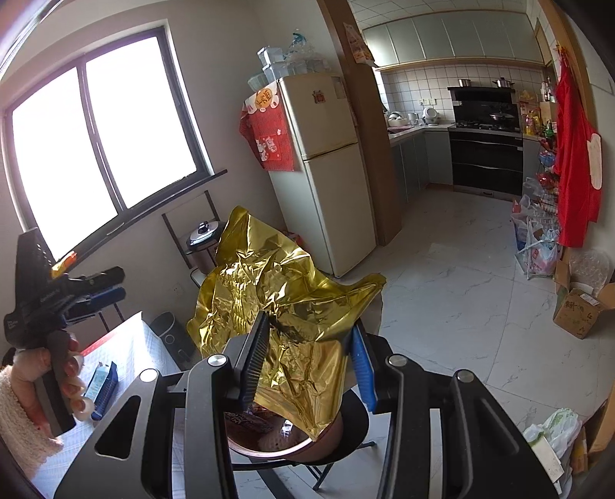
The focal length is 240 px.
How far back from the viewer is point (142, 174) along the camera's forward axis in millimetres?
1270

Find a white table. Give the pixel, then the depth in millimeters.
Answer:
[127,346], 499 millimeters

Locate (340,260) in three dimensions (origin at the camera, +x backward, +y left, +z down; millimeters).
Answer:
(-1609, -234, 30)

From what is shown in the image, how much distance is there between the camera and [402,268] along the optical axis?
1582 millimetres

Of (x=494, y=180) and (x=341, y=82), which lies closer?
(x=341, y=82)

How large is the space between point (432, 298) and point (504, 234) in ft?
3.451

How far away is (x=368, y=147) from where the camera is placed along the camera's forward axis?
1481mm

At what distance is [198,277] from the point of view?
1354 millimetres

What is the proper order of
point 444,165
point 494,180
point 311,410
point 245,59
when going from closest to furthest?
point 311,410
point 245,59
point 494,180
point 444,165

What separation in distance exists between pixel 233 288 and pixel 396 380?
0.107 meters

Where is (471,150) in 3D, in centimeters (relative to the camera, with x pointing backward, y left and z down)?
(-195.2, -182.1, -116.1)

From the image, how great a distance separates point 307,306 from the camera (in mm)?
113

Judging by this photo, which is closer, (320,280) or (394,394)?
(394,394)

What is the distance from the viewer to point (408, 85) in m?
2.431

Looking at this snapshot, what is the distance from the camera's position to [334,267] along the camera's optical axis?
161.6cm

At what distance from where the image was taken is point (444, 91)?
2.112m

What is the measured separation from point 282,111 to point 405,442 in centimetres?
140.1

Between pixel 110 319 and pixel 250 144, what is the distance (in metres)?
1.575

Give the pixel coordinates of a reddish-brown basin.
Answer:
(327,438)
